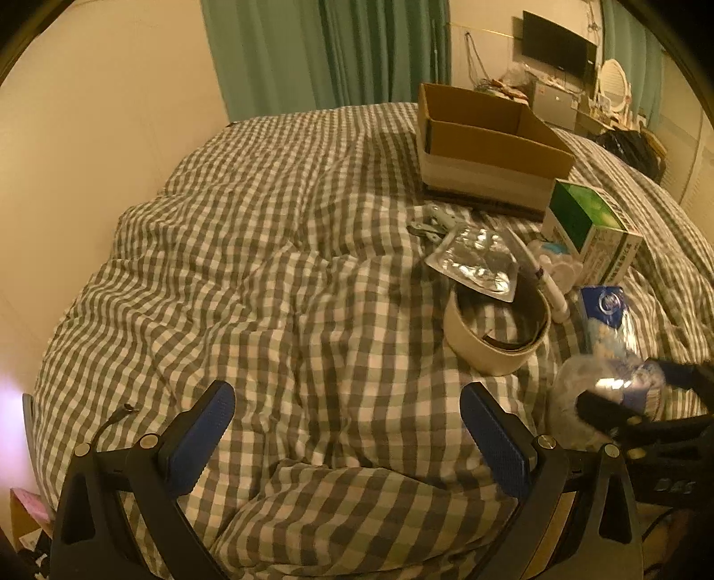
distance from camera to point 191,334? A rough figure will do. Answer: Close to 25 cm.
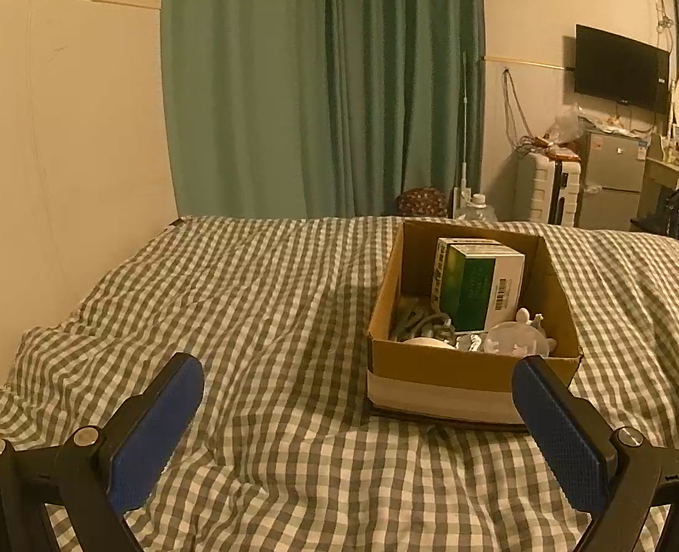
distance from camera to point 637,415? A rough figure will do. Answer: Close to 29 cm.
